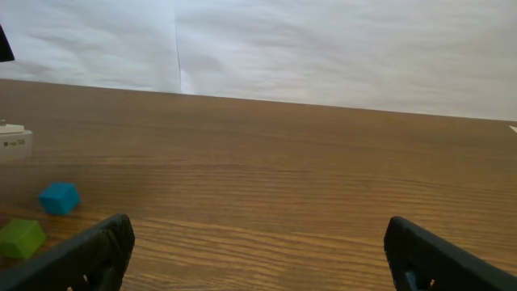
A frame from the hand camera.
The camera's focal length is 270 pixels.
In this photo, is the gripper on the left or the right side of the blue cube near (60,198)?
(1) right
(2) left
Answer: (1)
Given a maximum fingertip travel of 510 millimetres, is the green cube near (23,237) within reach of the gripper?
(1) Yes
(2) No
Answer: (1)
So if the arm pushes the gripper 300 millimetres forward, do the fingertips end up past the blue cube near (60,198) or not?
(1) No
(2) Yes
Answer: (2)
